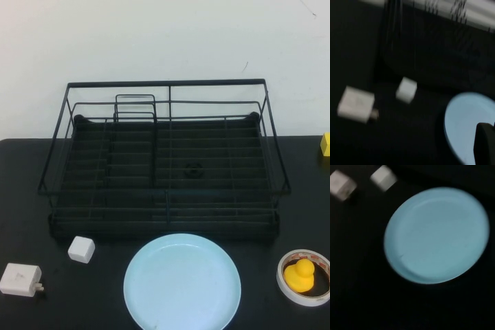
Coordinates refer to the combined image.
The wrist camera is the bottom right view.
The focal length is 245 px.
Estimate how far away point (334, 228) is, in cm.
51.9
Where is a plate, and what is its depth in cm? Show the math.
Location: (436, 234)
Edges: (398, 273), (474, 198)
Size in the image = √((474 − 398)² + (273 − 198)²) = 107 px
Real size ≈ 19.2 cm
Depth = focal length × real size ÷ size in the image = 245 × 19.2 ÷ 107 = 44.0 cm
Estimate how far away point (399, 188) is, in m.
0.508
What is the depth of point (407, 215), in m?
0.470
